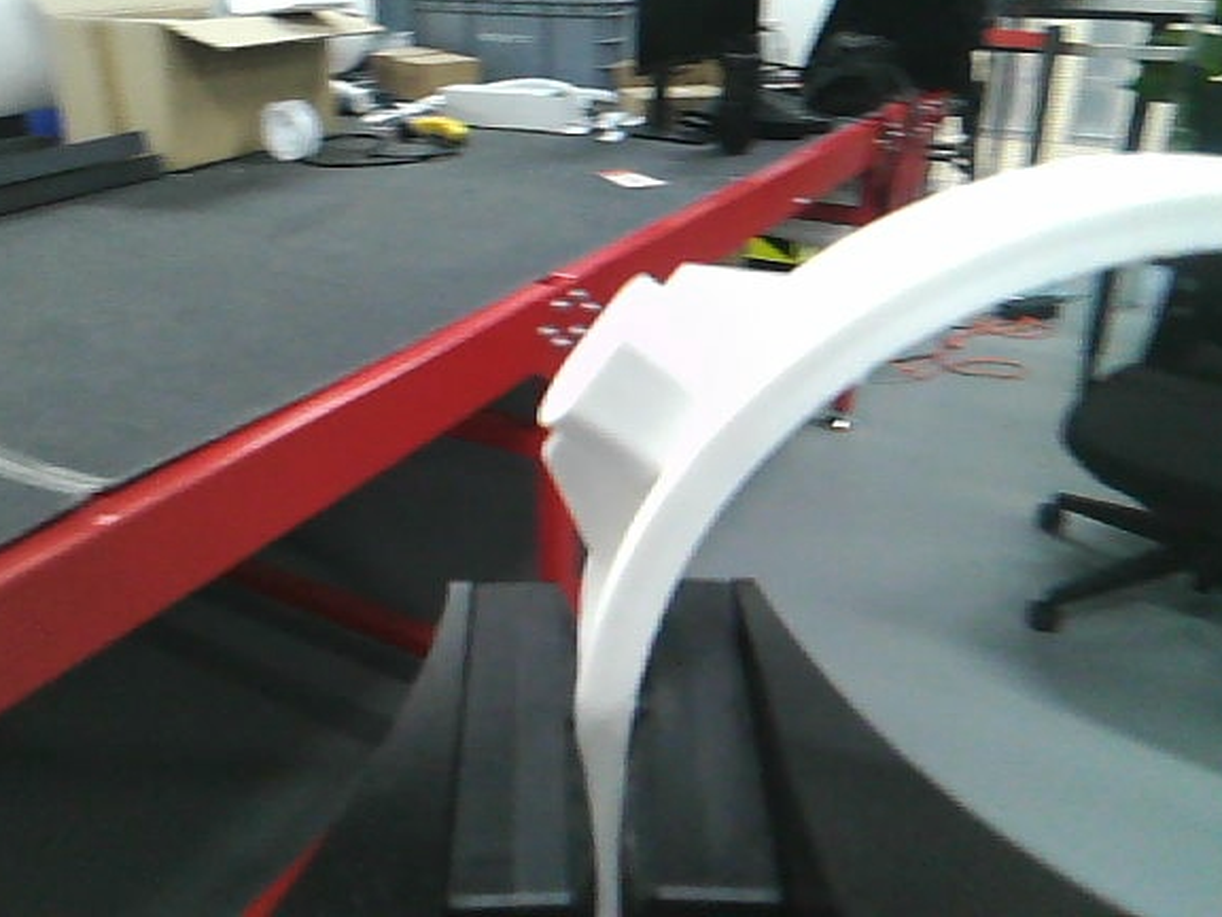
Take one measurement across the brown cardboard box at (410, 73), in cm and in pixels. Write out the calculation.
Actual size ≈ 24.7 cm
Edges: (372, 73), (480, 73)
Apparent size = 480 − 372 = 108 px
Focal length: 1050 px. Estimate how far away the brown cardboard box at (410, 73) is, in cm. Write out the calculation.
Distance = focal length × actual size ÷ apparent size = 1050 × 24.7 ÷ 108 = 240.1 cm
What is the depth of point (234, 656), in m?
1.739
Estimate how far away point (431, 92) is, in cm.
237.8
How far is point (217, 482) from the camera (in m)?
0.873
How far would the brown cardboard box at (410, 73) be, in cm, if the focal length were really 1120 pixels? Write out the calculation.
Distance = focal length × actual size ÷ apparent size = 1120 × 24.7 ÷ 108 = 256.1 cm
